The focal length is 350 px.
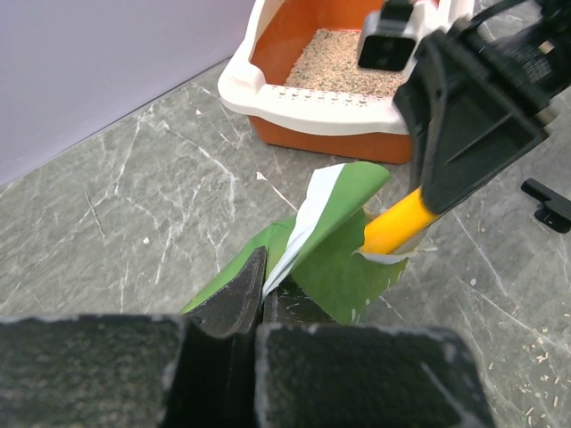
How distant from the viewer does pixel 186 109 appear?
61.1cm

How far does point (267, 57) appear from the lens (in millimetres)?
495

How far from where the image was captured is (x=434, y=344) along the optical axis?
0.107ft

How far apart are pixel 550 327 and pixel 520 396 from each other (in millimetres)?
75

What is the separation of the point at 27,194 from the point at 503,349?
0.681 meters

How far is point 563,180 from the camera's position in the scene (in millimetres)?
415

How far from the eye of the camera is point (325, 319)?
7.9 cm

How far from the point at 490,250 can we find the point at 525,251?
0.035 m

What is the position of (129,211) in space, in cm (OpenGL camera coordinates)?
(-22.2, 0.7, -49.9)

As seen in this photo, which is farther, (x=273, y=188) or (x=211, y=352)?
(x=273, y=188)

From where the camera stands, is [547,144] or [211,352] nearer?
[211,352]

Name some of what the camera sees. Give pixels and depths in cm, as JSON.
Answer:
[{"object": "scoop", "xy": [396, 223], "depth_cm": 21.5}]

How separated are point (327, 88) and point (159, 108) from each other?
0.305m

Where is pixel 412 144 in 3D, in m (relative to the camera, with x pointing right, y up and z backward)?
(0.098, 0.055, -0.267)

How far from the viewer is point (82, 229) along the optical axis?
0.495 metres

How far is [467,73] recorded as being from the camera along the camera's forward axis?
22.4 cm

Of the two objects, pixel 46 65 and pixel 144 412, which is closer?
pixel 144 412

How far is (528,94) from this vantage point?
0.216 metres
